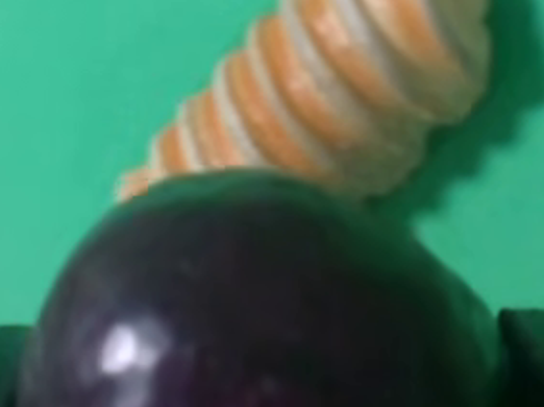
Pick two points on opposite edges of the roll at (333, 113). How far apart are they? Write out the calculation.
Actual span ≈ 5.9 cm
Edge pixels: (249, 34), (403, 179)
Span in the image = sqrt((403 - 249)^2 + (179 - 34)^2) = 212 px
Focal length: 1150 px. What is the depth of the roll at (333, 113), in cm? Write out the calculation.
Distance from the camera = focal length * actual span / span in the image = 1150 * 5.9 / 212 = 32.0 cm
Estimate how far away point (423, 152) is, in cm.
31.9
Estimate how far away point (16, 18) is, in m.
0.473
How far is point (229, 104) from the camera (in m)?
0.326
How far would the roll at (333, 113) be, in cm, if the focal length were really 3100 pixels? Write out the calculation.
Distance from the camera = focal length * actual span / span in the image = 3100 * 5.9 / 212 = 86.3 cm
